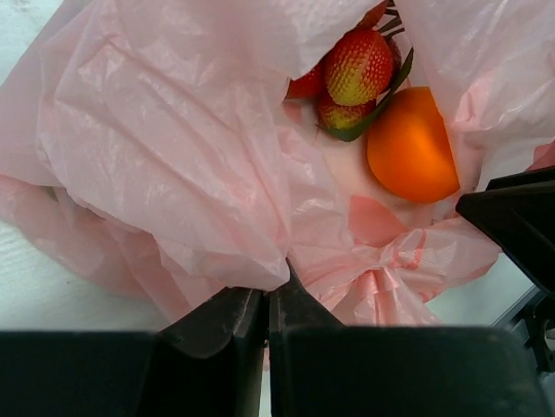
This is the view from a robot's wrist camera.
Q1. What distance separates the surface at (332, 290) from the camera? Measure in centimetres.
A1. 18.6

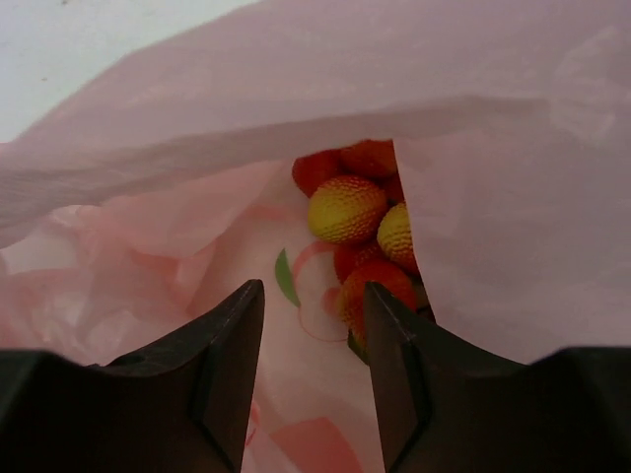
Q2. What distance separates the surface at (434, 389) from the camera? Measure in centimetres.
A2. 6.1

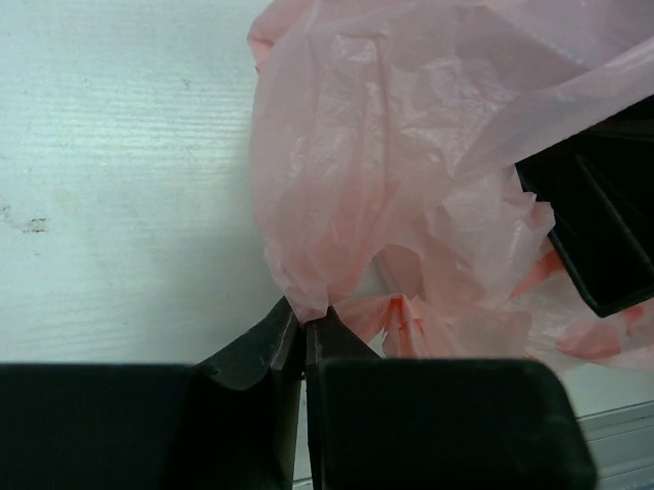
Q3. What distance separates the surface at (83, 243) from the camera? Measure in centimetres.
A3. 16.3

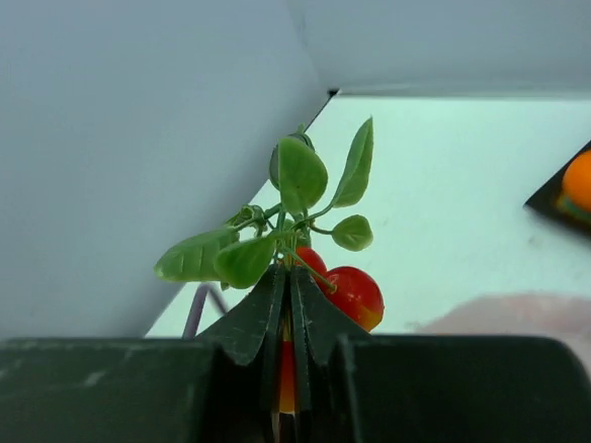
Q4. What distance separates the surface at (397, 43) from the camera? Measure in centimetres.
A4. 72.2

